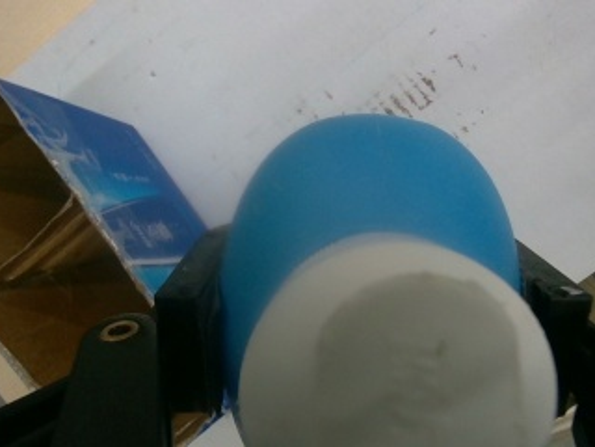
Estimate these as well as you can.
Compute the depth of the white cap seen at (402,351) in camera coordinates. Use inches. Depth: 2.3 in.
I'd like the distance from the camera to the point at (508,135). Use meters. Maybe 0.372 m.
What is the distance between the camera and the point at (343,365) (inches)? I'd estimate 2.3 in.
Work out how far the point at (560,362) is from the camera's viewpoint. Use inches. The point at (560,362) sits about 3.0 in away.
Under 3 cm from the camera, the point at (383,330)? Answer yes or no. no
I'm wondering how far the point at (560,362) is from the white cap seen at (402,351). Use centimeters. ~4.2 cm
